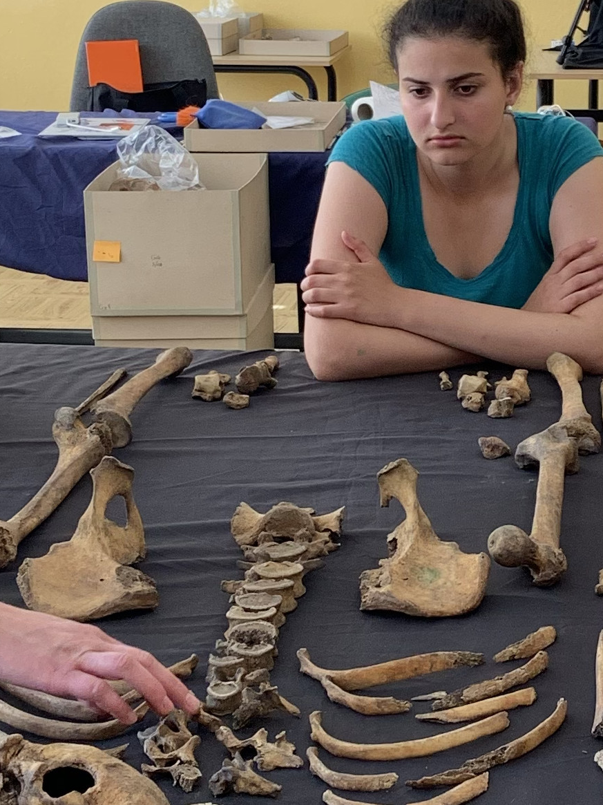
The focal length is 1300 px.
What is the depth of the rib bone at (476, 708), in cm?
139.6
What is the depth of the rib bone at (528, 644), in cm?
152.9
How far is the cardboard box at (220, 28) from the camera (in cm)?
700.0
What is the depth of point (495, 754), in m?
1.315
